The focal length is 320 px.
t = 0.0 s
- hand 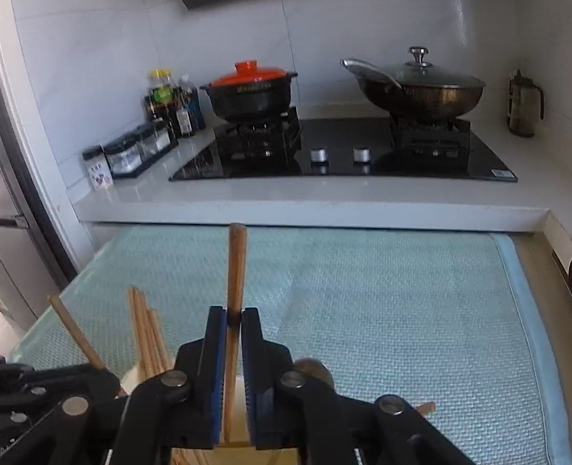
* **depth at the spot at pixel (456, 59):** 78.6 cm
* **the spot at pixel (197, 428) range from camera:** 6.3 cm
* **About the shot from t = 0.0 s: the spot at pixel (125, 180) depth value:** 74.0 cm
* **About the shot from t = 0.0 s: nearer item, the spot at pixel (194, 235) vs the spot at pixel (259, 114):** the spot at pixel (194, 235)
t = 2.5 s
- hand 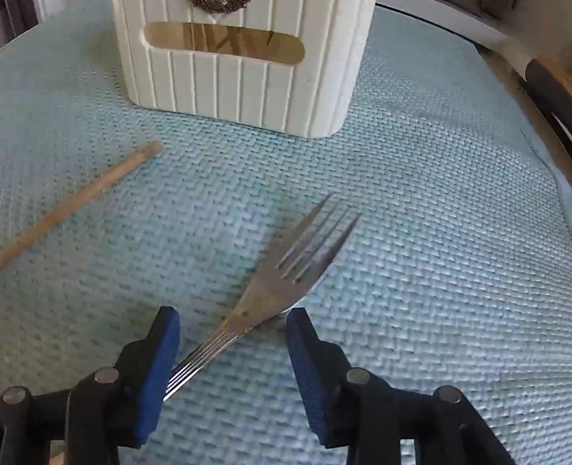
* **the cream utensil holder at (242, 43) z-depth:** 15.2 cm
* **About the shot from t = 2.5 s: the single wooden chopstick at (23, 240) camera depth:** 12.5 cm
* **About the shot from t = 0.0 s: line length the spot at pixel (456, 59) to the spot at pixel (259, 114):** 66.1 cm
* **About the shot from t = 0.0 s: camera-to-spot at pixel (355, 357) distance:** 33.6 cm
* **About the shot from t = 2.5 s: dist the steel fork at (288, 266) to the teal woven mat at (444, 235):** 9.8 cm
